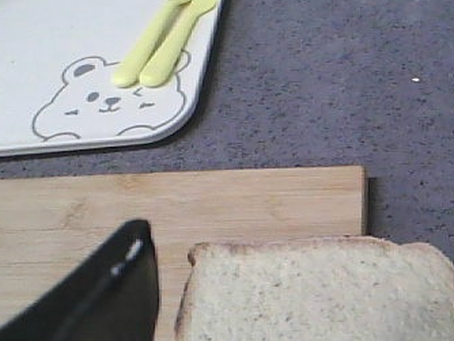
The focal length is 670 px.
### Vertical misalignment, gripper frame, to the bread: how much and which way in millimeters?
Down 144 mm.

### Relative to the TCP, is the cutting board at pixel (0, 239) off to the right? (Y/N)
N.

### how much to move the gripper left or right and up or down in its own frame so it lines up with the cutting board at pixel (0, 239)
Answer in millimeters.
Left 181 mm and down 153 mm.

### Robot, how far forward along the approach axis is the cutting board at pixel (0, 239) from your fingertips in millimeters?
233 mm.

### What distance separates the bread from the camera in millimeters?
307 mm.

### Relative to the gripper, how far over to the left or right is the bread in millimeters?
Left 3 mm.

